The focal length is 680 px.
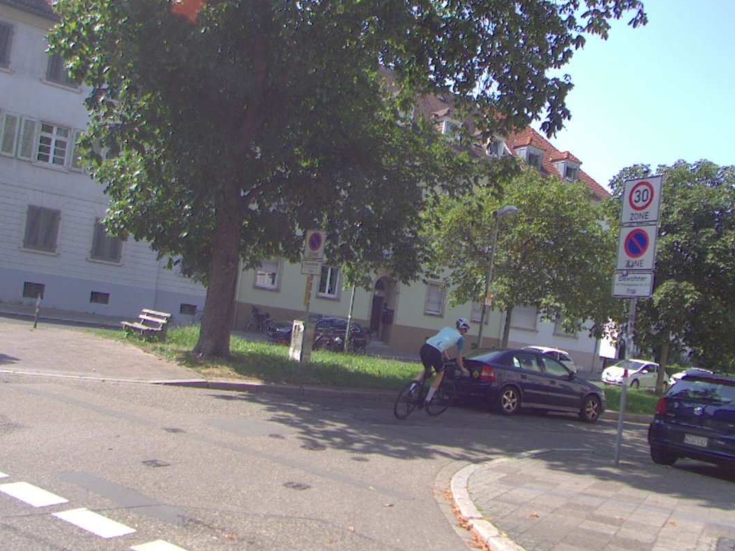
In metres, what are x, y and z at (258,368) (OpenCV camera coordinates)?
(-2.33, 1.93, 14.46)

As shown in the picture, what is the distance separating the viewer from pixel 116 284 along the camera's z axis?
29.0m

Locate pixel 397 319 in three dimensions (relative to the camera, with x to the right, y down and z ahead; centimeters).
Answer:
(161, 234, 3728)

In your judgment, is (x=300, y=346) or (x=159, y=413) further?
(x=300, y=346)

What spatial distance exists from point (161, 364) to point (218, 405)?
413cm

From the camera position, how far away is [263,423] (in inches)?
345

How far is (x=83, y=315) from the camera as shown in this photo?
89.0 ft

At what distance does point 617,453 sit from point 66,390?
8.53m

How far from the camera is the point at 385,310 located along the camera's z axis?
37467mm

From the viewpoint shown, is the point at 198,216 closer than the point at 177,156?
No

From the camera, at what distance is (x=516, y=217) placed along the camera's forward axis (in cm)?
2042

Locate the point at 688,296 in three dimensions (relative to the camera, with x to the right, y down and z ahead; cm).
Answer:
(1099, 71, 2323)

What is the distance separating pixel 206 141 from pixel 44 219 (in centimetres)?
1905

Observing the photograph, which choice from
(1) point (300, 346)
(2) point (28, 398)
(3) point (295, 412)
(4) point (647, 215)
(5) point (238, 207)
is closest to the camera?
(2) point (28, 398)

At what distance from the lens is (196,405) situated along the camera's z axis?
9589 millimetres

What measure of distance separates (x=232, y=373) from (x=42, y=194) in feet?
59.8

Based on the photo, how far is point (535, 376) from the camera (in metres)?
14.3

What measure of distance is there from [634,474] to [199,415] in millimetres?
5609

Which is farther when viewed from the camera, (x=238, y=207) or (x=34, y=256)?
(x=34, y=256)

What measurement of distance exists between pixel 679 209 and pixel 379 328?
1772cm

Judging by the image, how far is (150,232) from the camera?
15319 mm

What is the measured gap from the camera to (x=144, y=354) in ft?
48.3

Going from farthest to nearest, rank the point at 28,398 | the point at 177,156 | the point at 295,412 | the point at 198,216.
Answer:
the point at 198,216 → the point at 177,156 → the point at 295,412 → the point at 28,398
